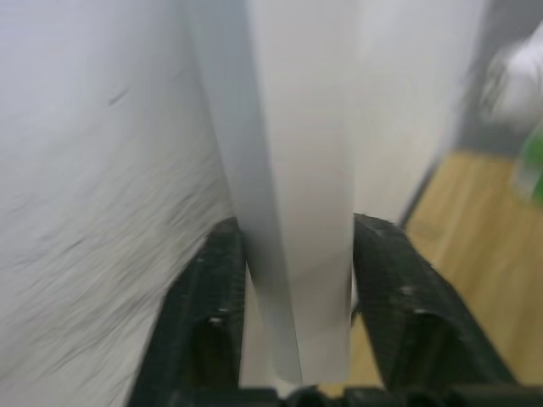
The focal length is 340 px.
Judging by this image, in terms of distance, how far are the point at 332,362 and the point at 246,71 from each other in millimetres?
87

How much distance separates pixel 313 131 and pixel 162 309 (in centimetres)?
4.6

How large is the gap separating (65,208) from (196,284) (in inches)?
1.75

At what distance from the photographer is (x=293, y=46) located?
61 millimetres

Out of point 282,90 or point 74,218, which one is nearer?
point 282,90

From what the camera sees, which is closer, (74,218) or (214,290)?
(214,290)

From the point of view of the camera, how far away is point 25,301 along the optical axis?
86 mm

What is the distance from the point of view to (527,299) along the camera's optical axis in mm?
337

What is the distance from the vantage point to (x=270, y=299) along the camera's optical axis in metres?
0.092

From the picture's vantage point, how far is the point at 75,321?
9.9 centimetres

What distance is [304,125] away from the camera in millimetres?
67

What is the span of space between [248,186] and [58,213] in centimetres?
5.1

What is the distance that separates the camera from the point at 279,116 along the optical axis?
66 millimetres

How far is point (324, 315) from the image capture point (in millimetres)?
92

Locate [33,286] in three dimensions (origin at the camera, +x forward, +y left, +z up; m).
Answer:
(0.087, 0.062, -0.023)

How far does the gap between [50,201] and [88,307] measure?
37mm

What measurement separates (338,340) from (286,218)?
47 millimetres

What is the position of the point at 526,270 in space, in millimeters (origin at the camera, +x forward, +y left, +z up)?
(363, -280, -78)

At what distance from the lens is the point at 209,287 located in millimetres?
67

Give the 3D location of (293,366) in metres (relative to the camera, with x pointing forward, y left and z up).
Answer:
(0.105, -0.007, -0.053)

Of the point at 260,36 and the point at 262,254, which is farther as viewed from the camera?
the point at 262,254
